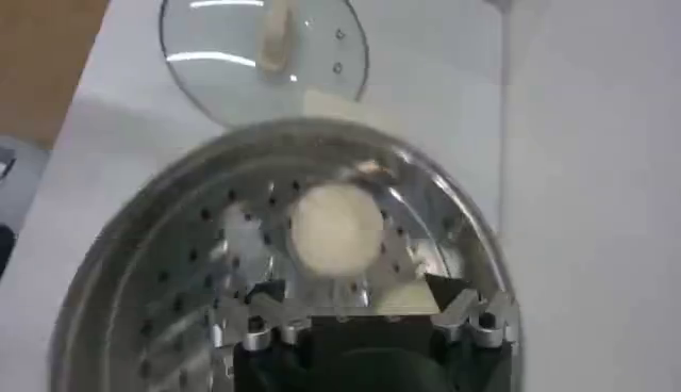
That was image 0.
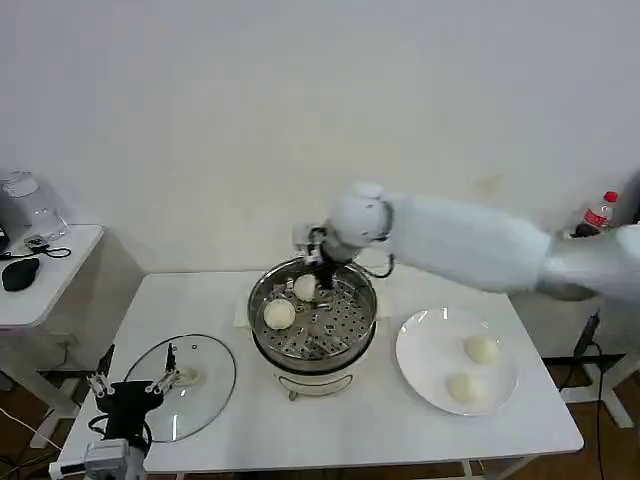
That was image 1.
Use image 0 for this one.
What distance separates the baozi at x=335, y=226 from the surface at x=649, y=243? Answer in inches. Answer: Straight line: 13.5 inches.
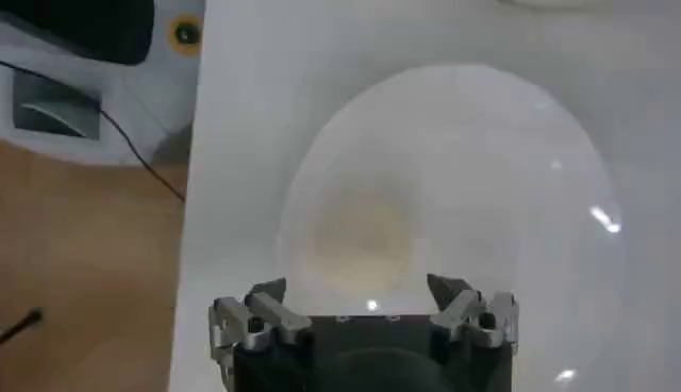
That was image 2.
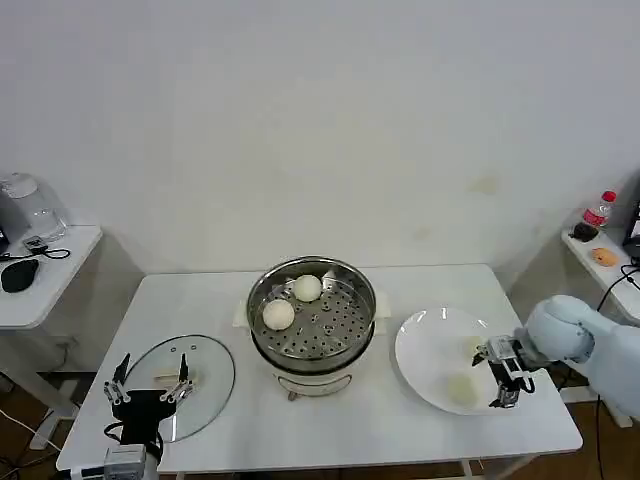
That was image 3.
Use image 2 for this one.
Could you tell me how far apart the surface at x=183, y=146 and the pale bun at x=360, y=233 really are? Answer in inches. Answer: They're about 26.3 inches apart.
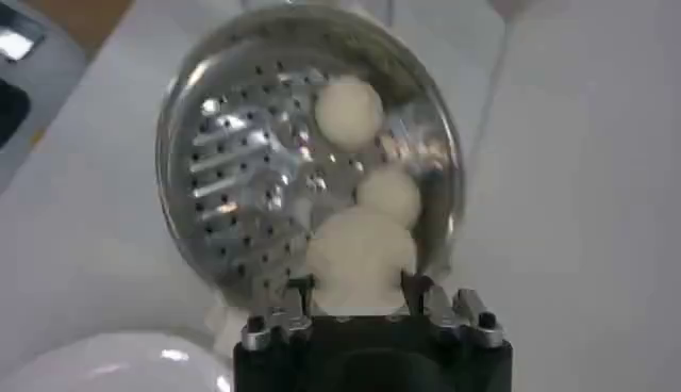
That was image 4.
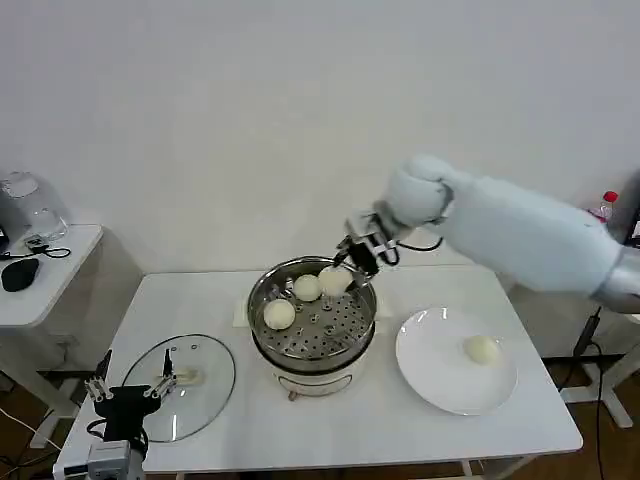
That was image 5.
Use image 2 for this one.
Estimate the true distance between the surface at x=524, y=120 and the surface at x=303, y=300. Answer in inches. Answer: Estimated: 9.5 inches.
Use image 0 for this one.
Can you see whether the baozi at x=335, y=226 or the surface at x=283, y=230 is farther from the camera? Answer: The surface at x=283, y=230.
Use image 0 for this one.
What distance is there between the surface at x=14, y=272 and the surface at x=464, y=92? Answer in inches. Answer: Around 24.9 inches.
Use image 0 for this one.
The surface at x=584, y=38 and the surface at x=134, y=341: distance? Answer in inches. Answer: About 24.7 inches apart.
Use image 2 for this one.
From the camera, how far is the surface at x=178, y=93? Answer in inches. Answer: That's 30.0 inches.
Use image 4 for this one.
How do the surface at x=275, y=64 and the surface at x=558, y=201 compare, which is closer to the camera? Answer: The closer one is the surface at x=275, y=64.
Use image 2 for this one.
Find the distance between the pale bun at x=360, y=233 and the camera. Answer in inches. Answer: Estimated at 11.5 inches.
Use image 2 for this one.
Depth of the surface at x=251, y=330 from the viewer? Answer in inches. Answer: 4.9 inches, roughly.
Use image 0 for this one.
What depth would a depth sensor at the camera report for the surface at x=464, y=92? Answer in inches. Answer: Its depth is about 22.6 inches.
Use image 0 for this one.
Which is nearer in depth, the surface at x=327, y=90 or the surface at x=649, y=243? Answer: Pretty sure it's the surface at x=649, y=243.
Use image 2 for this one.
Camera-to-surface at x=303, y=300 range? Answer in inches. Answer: Maybe 11.0 inches.
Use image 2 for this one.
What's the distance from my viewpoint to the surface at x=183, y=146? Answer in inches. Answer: Close to 31.9 inches.
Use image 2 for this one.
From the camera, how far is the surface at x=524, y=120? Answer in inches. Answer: Depth: 11.8 inches.
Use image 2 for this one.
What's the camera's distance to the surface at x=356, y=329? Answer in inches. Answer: It's about 5.2 inches away.
